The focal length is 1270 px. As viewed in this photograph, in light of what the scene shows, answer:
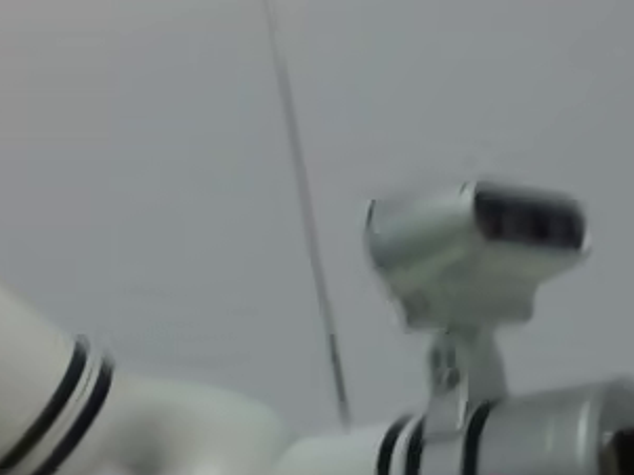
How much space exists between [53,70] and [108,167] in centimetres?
6.9

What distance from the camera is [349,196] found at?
82.2 centimetres

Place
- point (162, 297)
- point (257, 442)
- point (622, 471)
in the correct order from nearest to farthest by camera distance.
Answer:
point (622, 471)
point (257, 442)
point (162, 297)

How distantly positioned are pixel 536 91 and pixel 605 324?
0.16m

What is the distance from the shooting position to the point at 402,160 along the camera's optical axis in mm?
825

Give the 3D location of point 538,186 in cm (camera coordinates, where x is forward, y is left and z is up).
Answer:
(83.0, -14.6, 3.4)

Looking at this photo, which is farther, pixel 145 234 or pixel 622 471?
pixel 145 234

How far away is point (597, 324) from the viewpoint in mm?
829

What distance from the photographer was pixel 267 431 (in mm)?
524

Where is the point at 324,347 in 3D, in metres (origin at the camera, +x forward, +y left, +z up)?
(0.816, -0.005, -0.071)

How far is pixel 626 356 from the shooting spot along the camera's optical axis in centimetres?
82.9

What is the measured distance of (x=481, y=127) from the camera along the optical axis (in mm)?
830

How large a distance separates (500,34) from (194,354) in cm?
28.8

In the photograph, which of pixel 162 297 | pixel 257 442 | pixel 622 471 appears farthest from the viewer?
pixel 162 297

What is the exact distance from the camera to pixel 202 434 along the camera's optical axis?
0.52 metres

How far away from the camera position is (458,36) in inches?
32.72

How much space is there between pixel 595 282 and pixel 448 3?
0.21 metres

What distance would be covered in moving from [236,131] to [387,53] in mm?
111

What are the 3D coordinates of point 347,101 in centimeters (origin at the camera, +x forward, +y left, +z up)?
(82.5, -2.0, 8.8)

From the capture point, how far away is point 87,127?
81.3cm

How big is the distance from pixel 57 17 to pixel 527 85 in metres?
0.30
